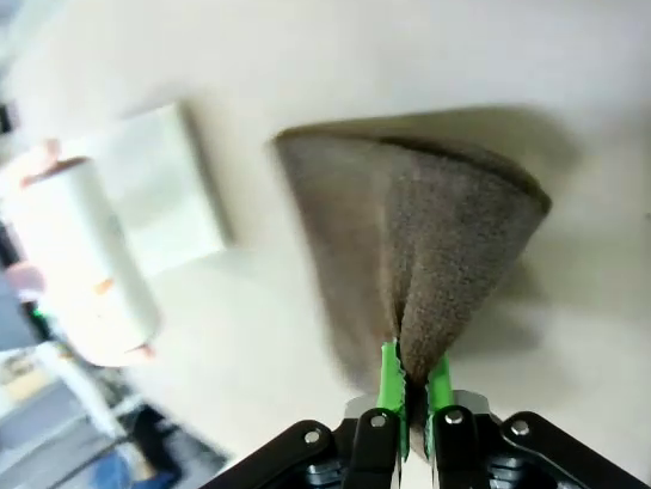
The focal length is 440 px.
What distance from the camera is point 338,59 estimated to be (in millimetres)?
185

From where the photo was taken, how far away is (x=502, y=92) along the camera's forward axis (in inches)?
5.88

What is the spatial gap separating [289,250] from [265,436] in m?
0.270

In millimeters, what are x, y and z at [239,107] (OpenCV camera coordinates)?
(-49, -78, 236)

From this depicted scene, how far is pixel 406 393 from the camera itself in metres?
0.119

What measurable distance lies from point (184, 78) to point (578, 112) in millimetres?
224

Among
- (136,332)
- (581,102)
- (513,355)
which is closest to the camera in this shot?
(581,102)

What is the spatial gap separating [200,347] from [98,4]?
337 millimetres

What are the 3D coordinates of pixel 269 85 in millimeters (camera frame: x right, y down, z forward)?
(-29, -83, 216)

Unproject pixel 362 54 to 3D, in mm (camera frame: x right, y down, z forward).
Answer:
(16, -83, 177)

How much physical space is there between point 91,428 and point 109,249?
530.2 cm

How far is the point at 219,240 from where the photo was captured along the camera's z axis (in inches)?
11.21

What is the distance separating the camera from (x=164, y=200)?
26.7 cm

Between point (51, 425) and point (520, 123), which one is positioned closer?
point (520, 123)

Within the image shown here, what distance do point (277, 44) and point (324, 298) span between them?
139mm

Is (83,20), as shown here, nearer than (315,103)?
No

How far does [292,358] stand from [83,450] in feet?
16.530

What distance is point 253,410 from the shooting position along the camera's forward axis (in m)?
0.421

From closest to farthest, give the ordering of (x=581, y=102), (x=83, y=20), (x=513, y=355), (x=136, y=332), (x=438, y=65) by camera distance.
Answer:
(x=581, y=102)
(x=438, y=65)
(x=513, y=355)
(x=136, y=332)
(x=83, y=20)

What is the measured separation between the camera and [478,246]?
13.2 cm

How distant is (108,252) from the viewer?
8.07 inches

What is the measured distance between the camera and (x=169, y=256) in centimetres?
27.8

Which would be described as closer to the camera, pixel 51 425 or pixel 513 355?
pixel 513 355
